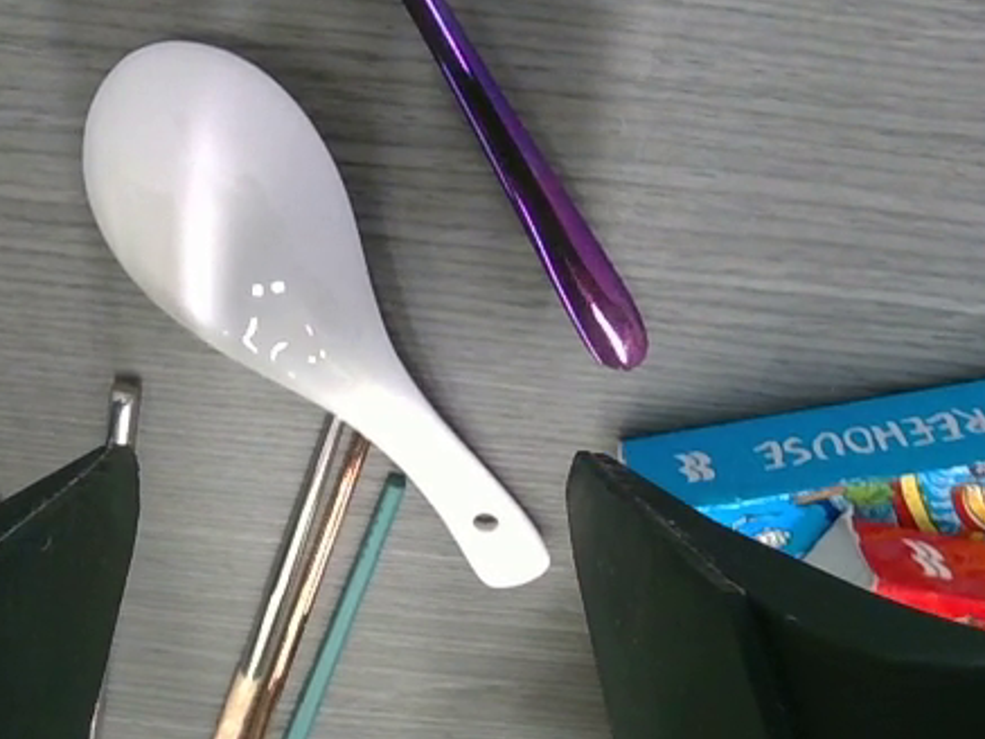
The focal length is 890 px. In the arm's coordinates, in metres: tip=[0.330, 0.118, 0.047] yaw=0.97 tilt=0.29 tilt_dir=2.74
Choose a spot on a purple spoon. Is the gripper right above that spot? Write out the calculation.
Purple spoon: at (593, 294)
Spot straight below the gripper: (355, 399)
Offset right in the picture ≈ 0.043 m
Offset up in the picture ≈ 0.019 m
Picture right, in the arm's axes = (cos(yaw), sin(yaw)) = (cos(0.97), sin(0.97)) = (0.565, 0.825)
Picture up, in the arm's axes = (-sin(yaw), cos(yaw)) = (-0.825, 0.565)
Move = offset right × picture right + offset up × picture up = 0.043 × (0.565, 0.825) + 0.019 × (-0.825, 0.565) = (0.009, 0.046) m
New position = tip + move = (0.330, 0.118) + (0.009, 0.046) = (0.339, 0.164) m
Length of the move = √(0.009² + 0.046²) = 0.047 m
Lined up (within 0.02 m)? 0.047 ≥ 0.02, so no
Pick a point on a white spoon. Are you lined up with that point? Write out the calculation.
White spoon: at (213, 181)
Spot straight below the gripper: (355, 399)
Offset right in the picture ≈ -0.021 m
Offset up in the picture ≈ 0.044 m
Picture right, in the arm's axes = (cos(yaw), sin(yaw)) = (cos(0.97), sin(0.97)) = (0.565, 0.825)
Picture up, in the arm's axes = (-sin(yaw), cos(yaw)) = (-0.825, 0.565)
Move = offset right × picture right + offset up × picture up = -0.021 × (0.565, 0.825) + 0.044 × (-0.825, 0.565) = (-0.048, 0.008) m
New position = tip + move = (0.330, 0.118) + (-0.048, 0.008) = (0.282, 0.126) m
Length of the move = √((-0.048)² + 0.008²) = 0.049 m
Lined up (within 0.02 m)? 0.049 ≥ 0.02, so no
